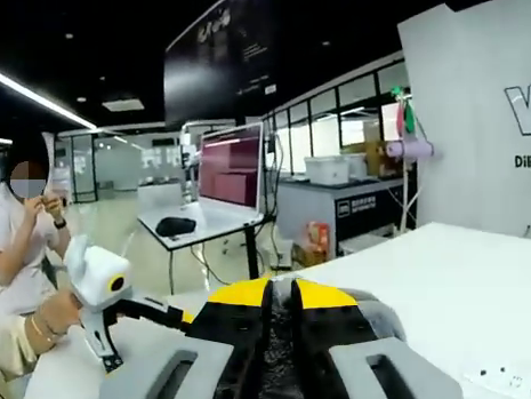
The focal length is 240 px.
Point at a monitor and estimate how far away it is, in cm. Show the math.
Pixel: (231, 158)
Opposite edges: (228, 202), (232, 129)
Apparent span = √((232 − 228)² + (202 − 129)²) = 73 px
Physical span ≈ 21.8 cm
Depth = focal length × physical span / apparent span = 240 × 21.8 / 73 = 71.7 cm
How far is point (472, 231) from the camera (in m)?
0.63
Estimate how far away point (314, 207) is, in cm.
229.8
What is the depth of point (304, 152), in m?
5.64
